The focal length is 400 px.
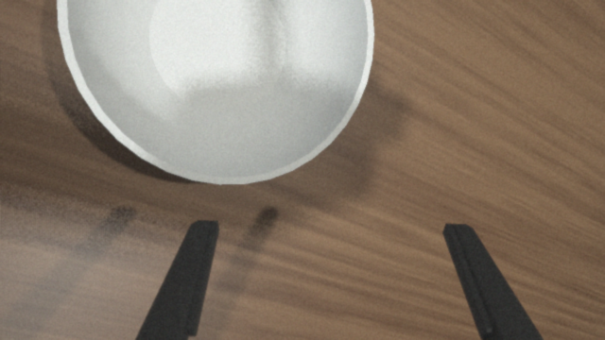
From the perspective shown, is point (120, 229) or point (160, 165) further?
point (120, 229)

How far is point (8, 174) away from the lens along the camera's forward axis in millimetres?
177

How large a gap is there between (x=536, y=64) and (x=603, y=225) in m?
0.15

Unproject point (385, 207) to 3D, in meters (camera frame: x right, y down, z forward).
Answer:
(0.051, 0.023, 0.247)

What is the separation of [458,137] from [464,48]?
0.06 m

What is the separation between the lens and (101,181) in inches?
7.49

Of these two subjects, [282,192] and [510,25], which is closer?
[282,192]

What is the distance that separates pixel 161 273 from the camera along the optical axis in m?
0.21

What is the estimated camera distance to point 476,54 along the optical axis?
0.823 feet

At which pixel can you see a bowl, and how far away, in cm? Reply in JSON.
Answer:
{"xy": [220, 78], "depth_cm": 19.7}

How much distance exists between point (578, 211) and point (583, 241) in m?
0.03

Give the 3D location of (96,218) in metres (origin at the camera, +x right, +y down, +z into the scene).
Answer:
(-0.099, 0.023, 0.192)

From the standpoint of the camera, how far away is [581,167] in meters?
0.30

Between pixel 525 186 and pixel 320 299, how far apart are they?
0.17 m

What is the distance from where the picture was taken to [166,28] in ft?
0.61

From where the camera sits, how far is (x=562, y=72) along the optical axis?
0.28 m

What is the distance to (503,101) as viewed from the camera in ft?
0.87

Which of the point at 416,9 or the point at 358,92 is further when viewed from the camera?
the point at 416,9
